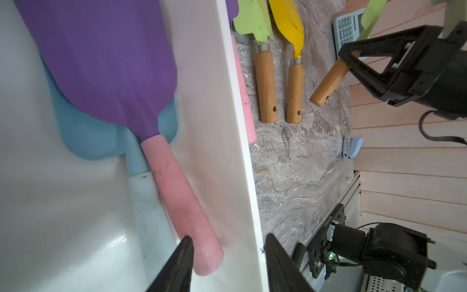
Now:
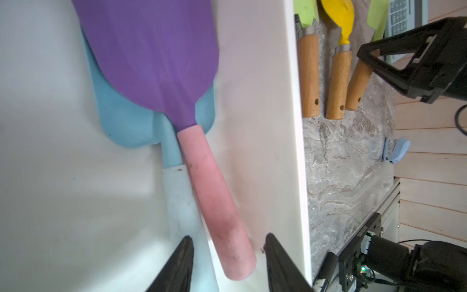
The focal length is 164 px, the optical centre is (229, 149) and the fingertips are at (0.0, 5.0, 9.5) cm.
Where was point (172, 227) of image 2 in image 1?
[139, 230]
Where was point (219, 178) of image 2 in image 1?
[183, 182]
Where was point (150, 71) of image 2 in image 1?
[113, 89]
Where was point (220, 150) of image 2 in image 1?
[184, 156]
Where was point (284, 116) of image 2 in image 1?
[231, 126]
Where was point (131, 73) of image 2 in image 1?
[94, 92]
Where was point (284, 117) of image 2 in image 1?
[232, 126]
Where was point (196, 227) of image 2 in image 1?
[163, 229]
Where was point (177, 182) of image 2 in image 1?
[143, 188]
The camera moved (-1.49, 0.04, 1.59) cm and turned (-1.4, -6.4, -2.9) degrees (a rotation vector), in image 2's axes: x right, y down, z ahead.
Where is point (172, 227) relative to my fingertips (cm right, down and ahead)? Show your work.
Match in image 1: (139, 230)
Lens distortion: small
Without the rotation = (139, 230) rotated by (1.4, 6.4, 2.9) degrees = (159, 217)
Disparity in x = 159 − 172 = -13 px
Pixels from centre = 159 − 229 = -70 px
Depth = (focal length × move right − pixels from centre × move ahead) ÷ disparity = (164 × (-1.49) − (-70) × 1.59) ÷ (-13) = (-244.36 − (-111.3)) ÷ (-13) = -133.06 ÷ (-13) = 10.2 cm
Right of the camera ≈ -3.5 cm
Down from the camera ≈ 4.6 cm
Offset = (right, down, depth) − fingertips = (-3.5, 4.6, 10.2) − (0.0, 5.0, 9.5) = (-3.5, -0.4, 0.7) cm
Between the fingers? maybe
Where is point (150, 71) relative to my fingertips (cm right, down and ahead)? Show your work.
Match in image 1: (113, 89)
Lens distortion: small, but non-square pixels can throw off triangulation
Estimated depth ≈ 9.5 cm
Right of the camera ≈ -4.6 cm
Down from the camera ≈ -4.2 cm
Offset = (right, down, depth) − fingertips = (-4.6, -4.2, 9.5) − (0.0, 5.0, 9.5) = (-4.6, -9.2, 0.0) cm
Between the fingers? no
